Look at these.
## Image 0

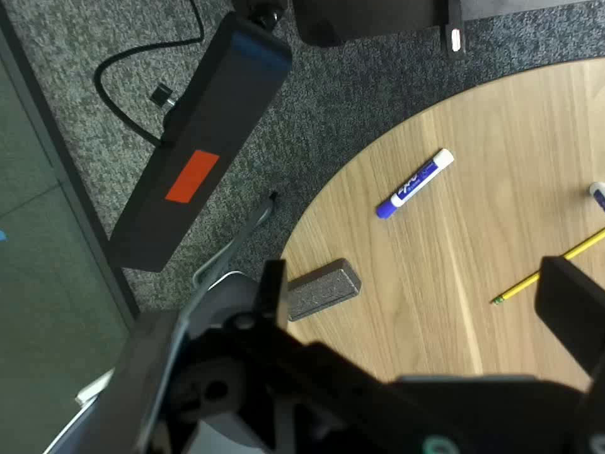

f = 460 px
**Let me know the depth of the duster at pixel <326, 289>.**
About 67.8 centimeters.

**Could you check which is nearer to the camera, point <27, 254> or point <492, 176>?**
Point <492, 176> is the nearer one.

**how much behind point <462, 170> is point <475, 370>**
My estimate is 12.9 centimeters.

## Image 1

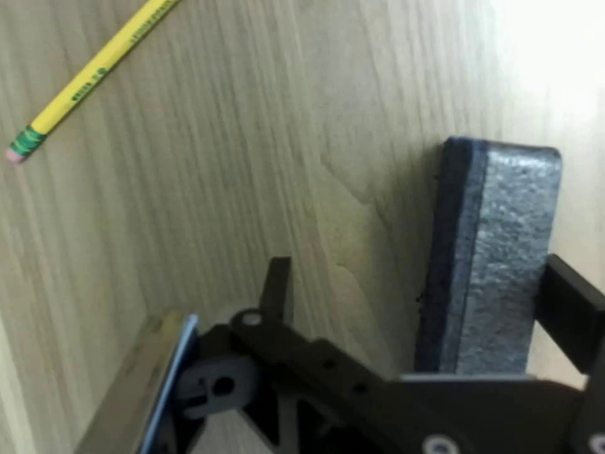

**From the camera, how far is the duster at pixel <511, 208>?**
Looks like 14.4 centimeters.

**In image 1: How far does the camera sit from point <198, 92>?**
Point <198, 92> sits about 20.4 centimeters away.

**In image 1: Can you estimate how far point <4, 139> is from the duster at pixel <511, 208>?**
Close to 21.9 centimeters.

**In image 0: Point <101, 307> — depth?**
Its depth is about 173.5 centimeters.

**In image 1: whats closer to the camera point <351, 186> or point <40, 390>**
Closer: point <351, 186>

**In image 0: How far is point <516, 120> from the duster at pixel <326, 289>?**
About 34.2 centimeters.

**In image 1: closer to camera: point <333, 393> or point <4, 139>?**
The nearer one is point <333, 393>.

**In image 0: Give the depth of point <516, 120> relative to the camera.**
It's 51.7 centimeters away.

